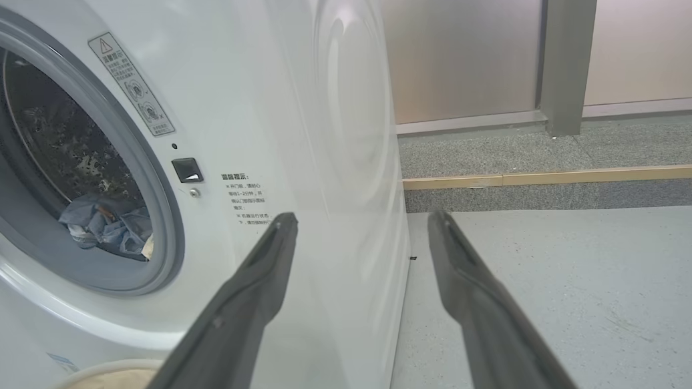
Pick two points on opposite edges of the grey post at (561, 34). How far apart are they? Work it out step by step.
True span ≈ 13.4 cm
Endpoints: (541, 33), (591, 36)
Span in pixels = √((591 − 541)² + (36 − 33)²) = 50 px
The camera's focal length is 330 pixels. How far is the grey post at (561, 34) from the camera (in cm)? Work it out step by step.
Distance from the camera = focal length × true span / span in pixels = 330 × 13.4 / 50 = 88.4 cm
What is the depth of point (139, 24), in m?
0.206
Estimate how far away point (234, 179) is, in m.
0.248
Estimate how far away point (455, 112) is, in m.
1.143
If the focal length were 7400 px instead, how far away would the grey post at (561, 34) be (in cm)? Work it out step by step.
Distance from the camera = focal length × true span / span in pixels = 7400 × 13.4 / 50 = 1983.2 cm
